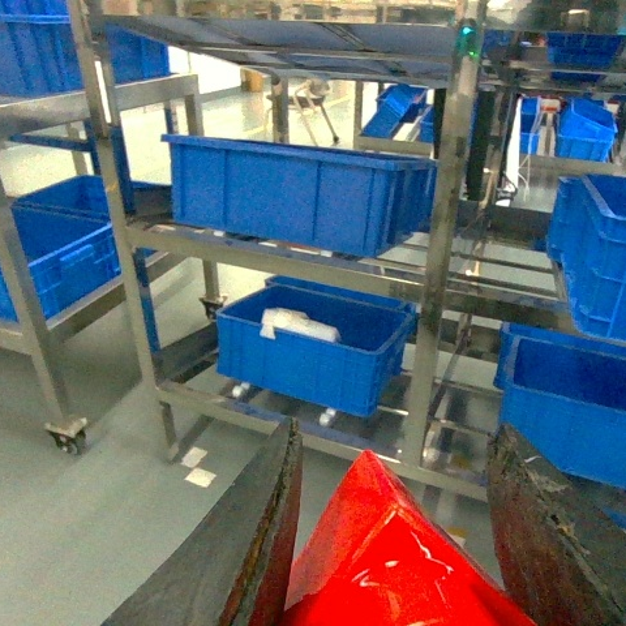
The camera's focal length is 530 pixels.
Pushing the glossy red block near (376, 564) to the blue crate near (341, 201) moves it, in depth from the camera, farther
Toward the royal-blue crate near (344, 377), the blue crate near (341, 201) must move in the image in this vertical direction: down.
Pushing the glossy red block near (376, 564) to the royal-blue crate near (344, 377) moves it, in depth from the camera, farther
Looking at the image, the glossy red block near (376, 564) is positioned relative to the blue crate near (341, 201) in this vertical direction: down.
